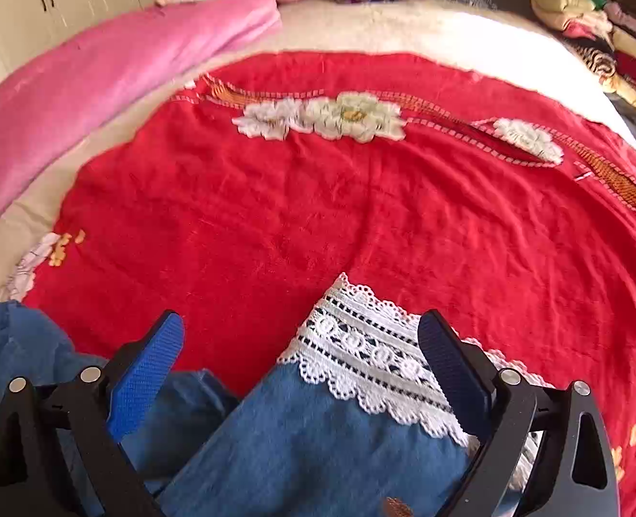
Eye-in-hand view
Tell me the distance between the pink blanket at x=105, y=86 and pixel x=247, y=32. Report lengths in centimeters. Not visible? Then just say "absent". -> About 39.2 cm.
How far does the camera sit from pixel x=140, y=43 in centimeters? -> 43.2 cm, roughly.
